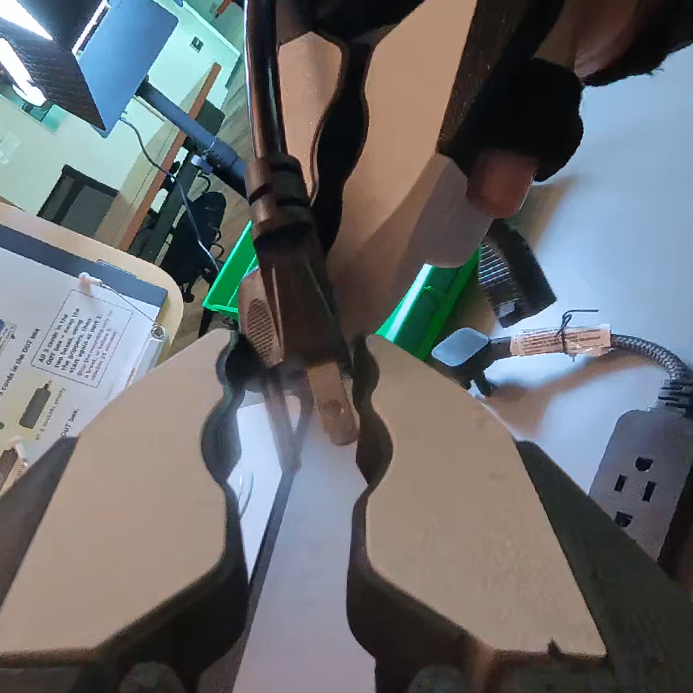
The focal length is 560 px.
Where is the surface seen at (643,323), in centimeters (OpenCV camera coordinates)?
(17.1, -1.2, 34.9)

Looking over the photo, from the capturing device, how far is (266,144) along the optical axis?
139 mm

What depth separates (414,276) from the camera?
0.479 feet

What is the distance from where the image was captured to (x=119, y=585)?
6.6 cm

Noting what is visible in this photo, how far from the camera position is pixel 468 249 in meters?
0.174

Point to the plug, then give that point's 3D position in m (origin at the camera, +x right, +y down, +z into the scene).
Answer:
(286, 305), at (-0.013, -0.008, 0.119)

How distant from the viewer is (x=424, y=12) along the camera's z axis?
14.3cm

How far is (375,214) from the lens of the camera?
13.8 centimetres

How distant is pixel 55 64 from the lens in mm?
503

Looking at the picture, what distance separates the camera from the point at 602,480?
0.287 meters
